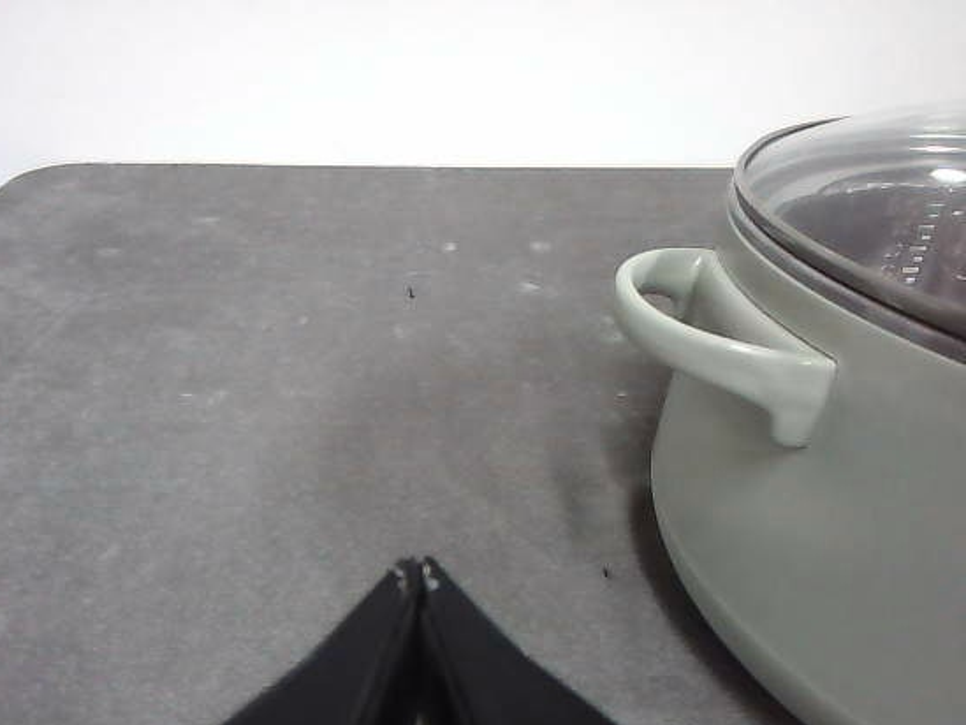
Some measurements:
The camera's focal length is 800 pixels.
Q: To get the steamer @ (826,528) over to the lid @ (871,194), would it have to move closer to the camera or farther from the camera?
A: farther
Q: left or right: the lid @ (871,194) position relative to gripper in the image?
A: right
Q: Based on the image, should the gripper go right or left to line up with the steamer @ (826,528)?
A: right
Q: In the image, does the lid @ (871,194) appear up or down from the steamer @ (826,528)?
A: up
